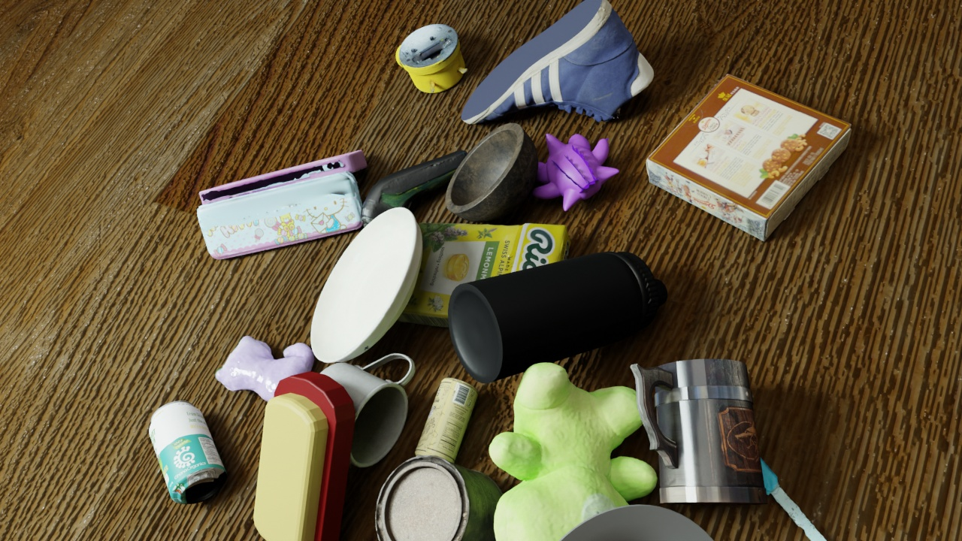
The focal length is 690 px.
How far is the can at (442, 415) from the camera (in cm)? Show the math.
Edges: (462, 380), (435, 456)
True size parallel to the image plane: about 7.7 cm
Size in the image = sqrt((462 - 435)^2 + (456 - 380)^2) = 81 px
Distance = focal length * true size / size in the image = 690 * 7.7 / 81 = 65.6 cm
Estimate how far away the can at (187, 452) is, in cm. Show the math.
Edges: (169, 402), (204, 500)
True size parallel to the image plane: about 10.7 cm
Size in the image = sqrt((204 - 169)^2 + (500 - 402)^2) = 104 px
Distance = focal length * true size / size in the image = 690 * 10.7 / 104 = 71.0 cm
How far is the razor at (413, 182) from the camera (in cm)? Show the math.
Edges: (363, 203), (464, 157)
True size parallel to the image plane: about 13.3 cm
Size in the image = sqrt((464 - 363)^2 + (203 - 157)^2) = 111 px
Distance = focal length * true size / size in the image = 690 * 13.3 / 111 = 82.7 cm
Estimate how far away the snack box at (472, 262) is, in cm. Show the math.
Edges: (421, 258), (564, 257)
True size parallel to the image plane: about 15.2 cm
Size in the image = sqrt((564 - 421)^2 + (258 - 257)^2) = 143 px
Distance = focal length * true size / size in the image = 690 * 15.2 / 143 = 73.3 cm
